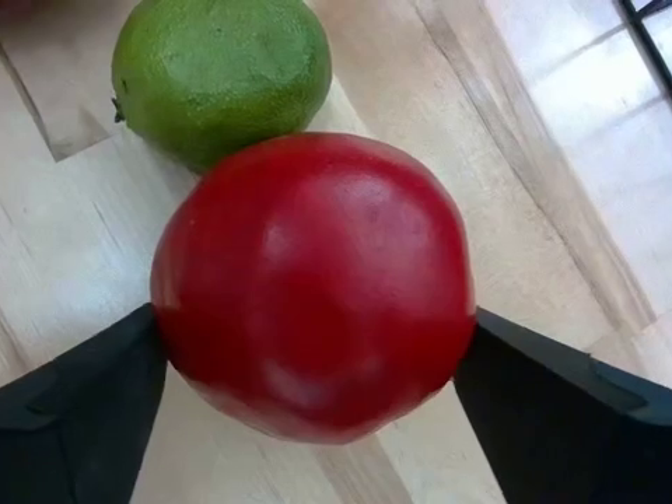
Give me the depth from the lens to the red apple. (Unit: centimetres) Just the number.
7.7

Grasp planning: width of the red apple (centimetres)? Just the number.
6.3

